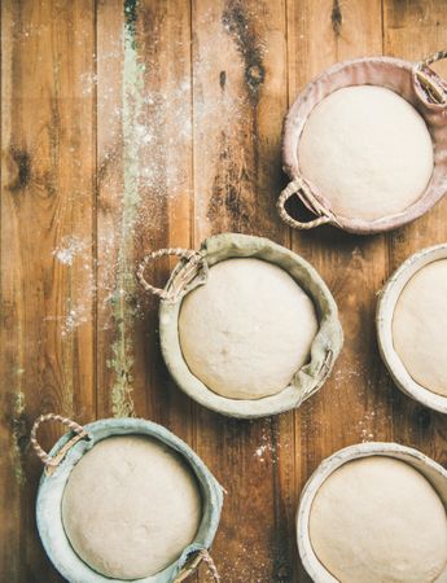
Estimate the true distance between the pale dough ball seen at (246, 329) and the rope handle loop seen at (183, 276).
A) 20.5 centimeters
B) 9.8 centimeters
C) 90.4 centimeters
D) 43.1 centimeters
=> B)
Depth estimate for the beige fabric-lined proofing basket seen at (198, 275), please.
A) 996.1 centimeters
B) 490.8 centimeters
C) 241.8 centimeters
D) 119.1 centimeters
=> D)
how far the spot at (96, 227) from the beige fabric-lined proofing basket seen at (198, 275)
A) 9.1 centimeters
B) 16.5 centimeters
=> B)
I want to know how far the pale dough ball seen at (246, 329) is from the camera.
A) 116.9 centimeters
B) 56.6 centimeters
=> A)
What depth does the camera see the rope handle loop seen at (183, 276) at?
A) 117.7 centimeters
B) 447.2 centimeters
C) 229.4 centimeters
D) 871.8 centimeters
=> A)
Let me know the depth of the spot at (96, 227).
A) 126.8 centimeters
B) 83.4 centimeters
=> A)
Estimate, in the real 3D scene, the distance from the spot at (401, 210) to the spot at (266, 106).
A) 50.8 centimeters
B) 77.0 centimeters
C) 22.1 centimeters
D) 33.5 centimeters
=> C)
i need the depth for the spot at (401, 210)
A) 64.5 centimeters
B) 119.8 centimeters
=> B)
